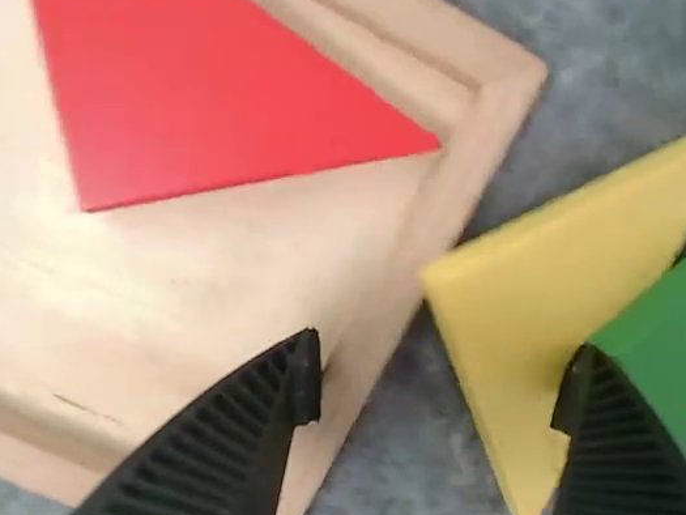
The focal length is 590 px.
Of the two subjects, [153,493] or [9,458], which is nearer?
[153,493]

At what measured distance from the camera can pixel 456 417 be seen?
5.23 inches

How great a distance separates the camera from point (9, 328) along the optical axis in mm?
123

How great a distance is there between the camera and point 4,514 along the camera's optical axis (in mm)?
134

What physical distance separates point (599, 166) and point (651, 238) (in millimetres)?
18

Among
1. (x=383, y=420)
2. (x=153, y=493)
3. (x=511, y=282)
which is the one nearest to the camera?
(x=153, y=493)

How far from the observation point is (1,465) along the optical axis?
12.5 centimetres

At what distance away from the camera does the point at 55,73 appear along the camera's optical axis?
11.0 cm

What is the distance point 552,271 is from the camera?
0.112 metres

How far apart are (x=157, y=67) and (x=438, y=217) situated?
60 mm

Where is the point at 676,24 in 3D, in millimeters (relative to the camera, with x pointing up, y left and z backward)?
(48, -68, -119)

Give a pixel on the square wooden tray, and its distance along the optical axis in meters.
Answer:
(472, 68), 0.112 meters

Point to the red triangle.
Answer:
(199, 89)

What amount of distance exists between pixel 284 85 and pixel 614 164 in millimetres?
71

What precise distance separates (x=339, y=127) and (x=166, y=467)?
0.217 feet

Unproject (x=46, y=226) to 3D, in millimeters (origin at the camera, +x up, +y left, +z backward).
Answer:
(6, 59, -120)

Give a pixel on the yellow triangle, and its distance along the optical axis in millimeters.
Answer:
[563, 272], 113 millimeters

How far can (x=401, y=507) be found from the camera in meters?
0.136

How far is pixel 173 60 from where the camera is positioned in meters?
0.110

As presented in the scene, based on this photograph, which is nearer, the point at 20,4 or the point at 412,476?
the point at 20,4
